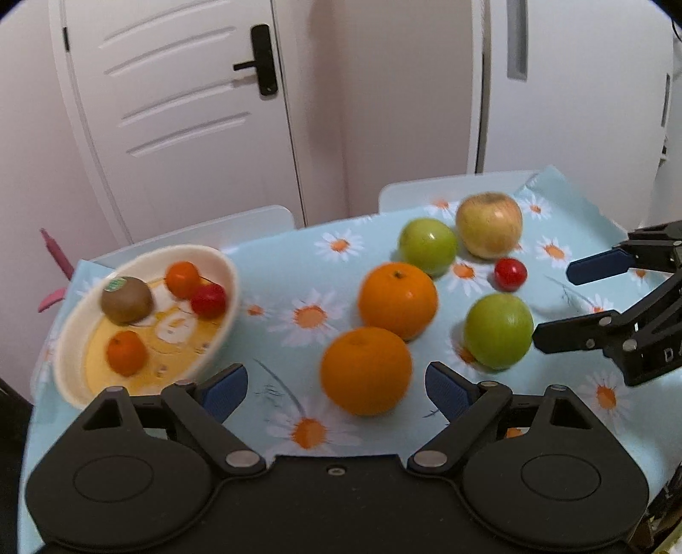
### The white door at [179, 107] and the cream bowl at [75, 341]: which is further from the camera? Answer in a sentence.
Comparing the white door at [179, 107] with the cream bowl at [75, 341], the object at greater depth is the white door.

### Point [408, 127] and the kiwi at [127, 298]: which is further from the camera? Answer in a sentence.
Comparing point [408, 127] with the kiwi at [127, 298], the object at greater depth is point [408, 127].

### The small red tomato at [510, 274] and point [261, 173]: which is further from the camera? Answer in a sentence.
Comparing the small red tomato at [510, 274] with point [261, 173], the object at greater depth is point [261, 173].

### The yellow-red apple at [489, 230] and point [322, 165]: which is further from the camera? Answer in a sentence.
Comparing the yellow-red apple at [489, 230] with point [322, 165], the object at greater depth is point [322, 165].

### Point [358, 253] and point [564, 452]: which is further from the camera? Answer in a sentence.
Comparing point [358, 253] with point [564, 452], the object at greater depth is point [358, 253].

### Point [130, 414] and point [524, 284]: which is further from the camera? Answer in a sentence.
Comparing point [130, 414] with point [524, 284], the object at greater depth is point [524, 284].

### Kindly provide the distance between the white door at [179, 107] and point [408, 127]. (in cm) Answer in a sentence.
Taking depth into account, the white door at [179, 107] and point [408, 127] are 82.9 cm apart.

